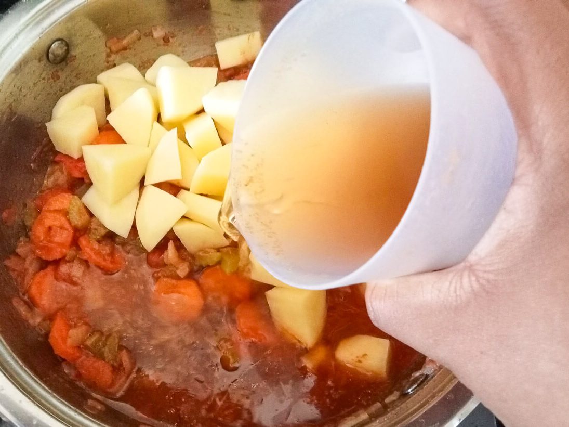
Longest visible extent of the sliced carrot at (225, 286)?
0.9 in
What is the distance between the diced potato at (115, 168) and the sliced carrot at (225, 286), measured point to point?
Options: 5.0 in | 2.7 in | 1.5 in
2.7 in
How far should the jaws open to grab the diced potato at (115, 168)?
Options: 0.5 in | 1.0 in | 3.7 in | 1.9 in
1.0 in
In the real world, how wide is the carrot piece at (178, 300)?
0.9 in
